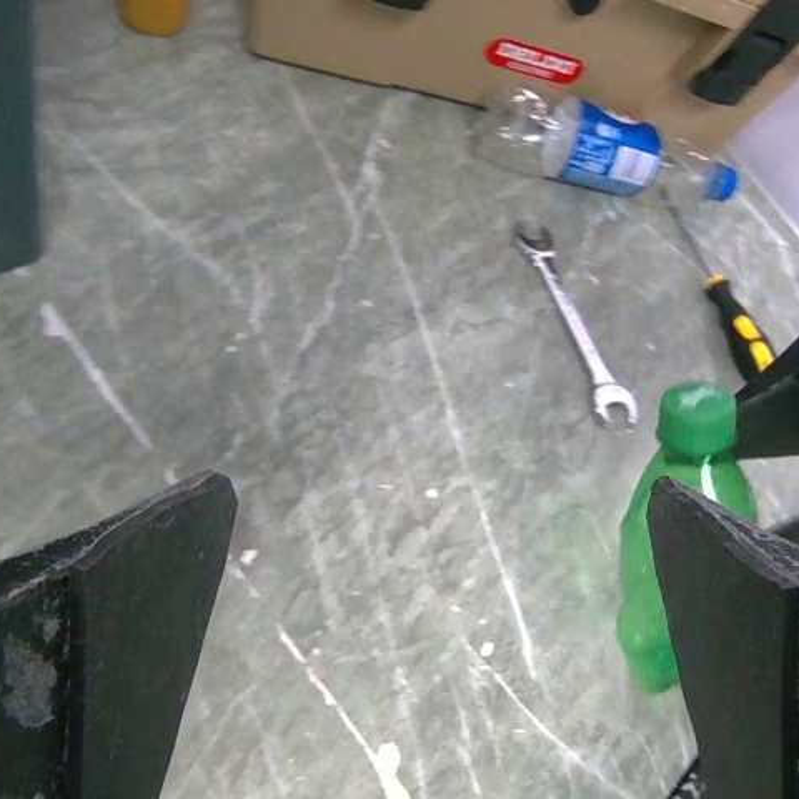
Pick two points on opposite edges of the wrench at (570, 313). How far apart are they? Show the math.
True size ≈ 15.3 cm
Edge pixels: (529, 224), (614, 405)
Size in pixels = √((614 - 529)² + (405 - 224)²) = 200 px
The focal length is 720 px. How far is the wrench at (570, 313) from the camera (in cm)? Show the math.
Depth = focal length · true size / size in pixels = 720 · 15.3 / 200 = 55.1 cm
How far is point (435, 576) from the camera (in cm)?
41.3
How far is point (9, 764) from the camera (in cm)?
7.7
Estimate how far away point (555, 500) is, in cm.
46.4
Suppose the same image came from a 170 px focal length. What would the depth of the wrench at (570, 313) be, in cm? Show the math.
Depth = focal length · true size / size in pixels = 170 · 15.3 / 200 = 13.0 cm
